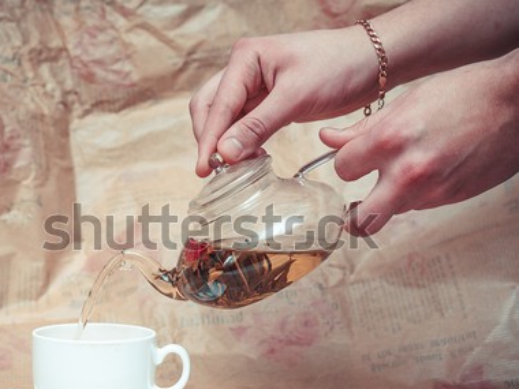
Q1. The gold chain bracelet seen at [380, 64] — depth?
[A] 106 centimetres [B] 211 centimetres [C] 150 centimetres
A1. [A]

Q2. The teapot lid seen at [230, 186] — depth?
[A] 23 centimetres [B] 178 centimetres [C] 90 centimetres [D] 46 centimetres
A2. [C]

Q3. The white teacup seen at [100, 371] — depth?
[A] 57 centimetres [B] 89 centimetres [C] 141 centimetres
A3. [B]

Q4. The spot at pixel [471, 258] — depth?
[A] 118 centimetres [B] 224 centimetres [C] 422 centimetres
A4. [A]

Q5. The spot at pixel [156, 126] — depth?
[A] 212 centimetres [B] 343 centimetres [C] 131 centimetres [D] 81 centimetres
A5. [C]

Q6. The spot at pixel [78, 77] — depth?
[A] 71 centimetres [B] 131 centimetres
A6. [B]

